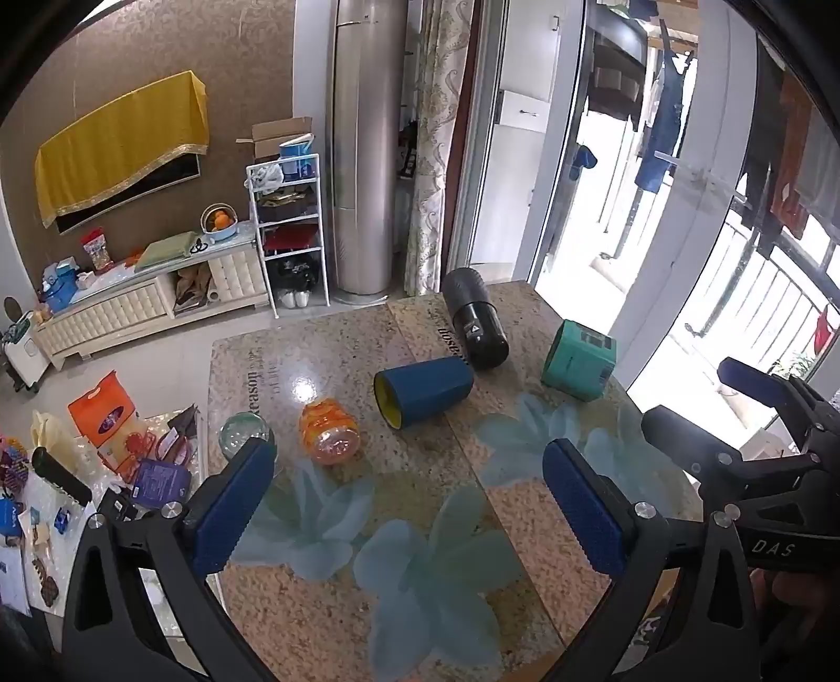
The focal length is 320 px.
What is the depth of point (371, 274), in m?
1.73
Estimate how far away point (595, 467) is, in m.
0.37
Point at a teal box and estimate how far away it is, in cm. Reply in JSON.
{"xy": [578, 368], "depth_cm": 40.6}
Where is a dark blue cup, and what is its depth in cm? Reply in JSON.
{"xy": [418, 392], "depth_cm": 37.1}
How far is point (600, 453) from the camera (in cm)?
38.9
